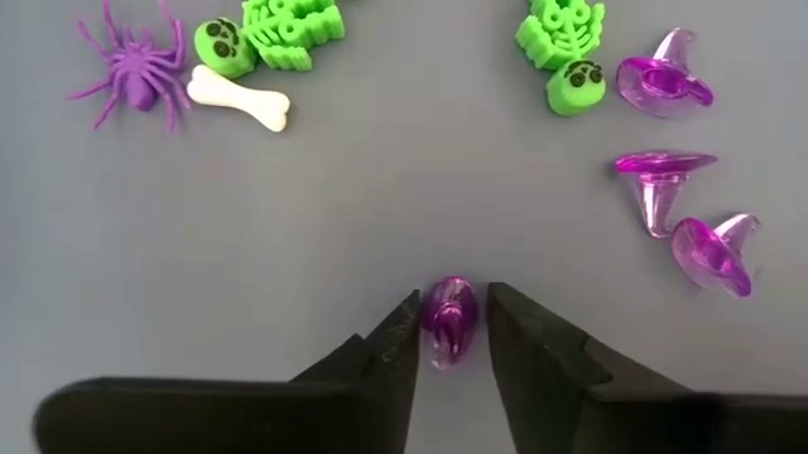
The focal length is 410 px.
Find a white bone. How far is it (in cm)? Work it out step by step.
Position in the image: (211, 90)
Edge pixels: (191, 81), (286, 115)
Size in the image = sqrt((286 - 191)^2 + (115 - 81)^2) = 101 px
Physical size ≈ 2.4 cm
Depth = focal length * physical size / size in the image = 410 * 2.4 / 101 = 9.7 cm
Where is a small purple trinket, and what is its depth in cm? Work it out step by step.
Position in the image: (450, 304)
Edge pixels: (440, 281), (461, 357)
Size in the image = sqrt((461 - 440)^2 + (357 - 281)^2) = 79 px
Physical size ≈ 2.0 cm
Depth = focal length * physical size / size in the image = 410 * 2.0 / 79 = 10.4 cm
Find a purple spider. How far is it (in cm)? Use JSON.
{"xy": [147, 68], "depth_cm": 10.1}
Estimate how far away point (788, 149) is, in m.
0.107
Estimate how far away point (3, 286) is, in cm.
10.6
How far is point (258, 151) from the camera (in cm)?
10.5
